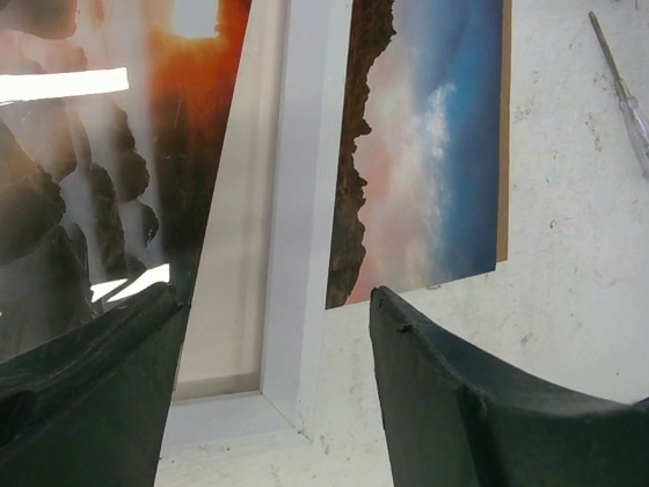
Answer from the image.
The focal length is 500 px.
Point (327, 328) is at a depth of 28 centimetres.
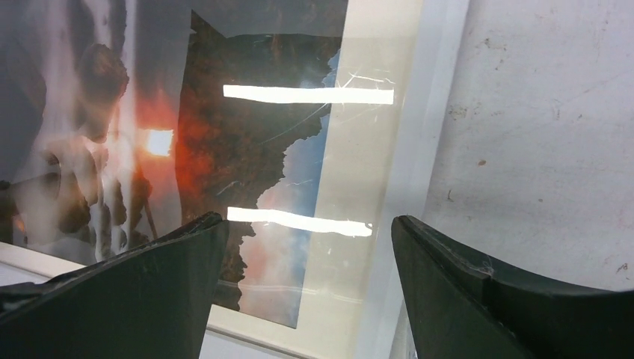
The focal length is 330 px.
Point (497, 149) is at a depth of 20 centimetres.
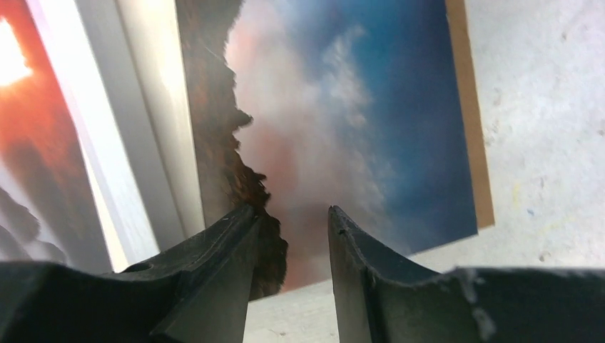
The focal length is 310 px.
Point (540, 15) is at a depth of 13 centimetres.
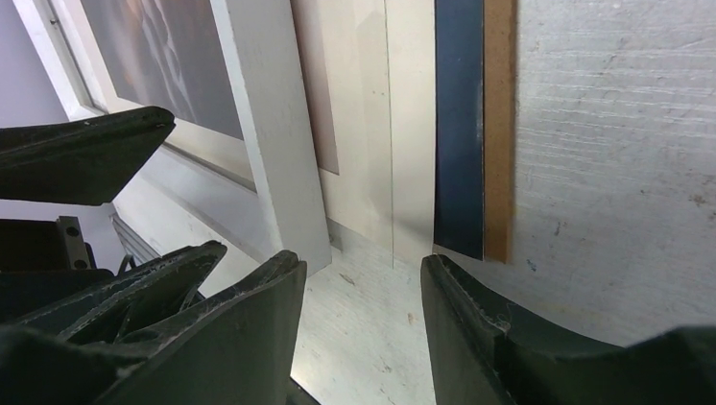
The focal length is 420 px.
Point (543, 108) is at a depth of 10 centimetres.
